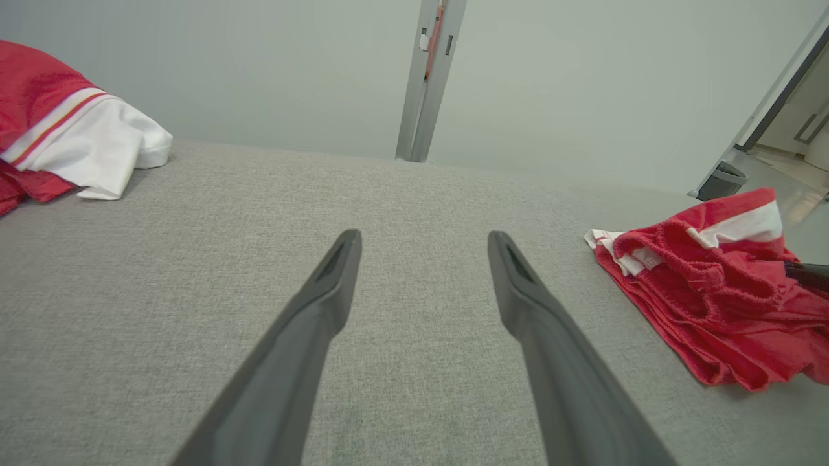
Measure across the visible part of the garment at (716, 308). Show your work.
Physical span ≈ 13.8 cm
Endpoints: (691, 207), (735, 382)
Apparent span = √((735 − 691)² + (382 − 207)²) = 180 px
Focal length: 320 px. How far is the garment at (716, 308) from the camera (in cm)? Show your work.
Depth = focal length × physical span / apparent span = 320 × 13.8 / 180 = 24.5 cm
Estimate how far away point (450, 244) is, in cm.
27.3
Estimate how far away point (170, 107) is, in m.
0.56
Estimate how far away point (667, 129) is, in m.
0.84
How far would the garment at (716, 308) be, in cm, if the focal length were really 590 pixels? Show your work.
Depth = focal length × physical span / apparent span = 590 × 13.8 / 180 = 45.2 cm
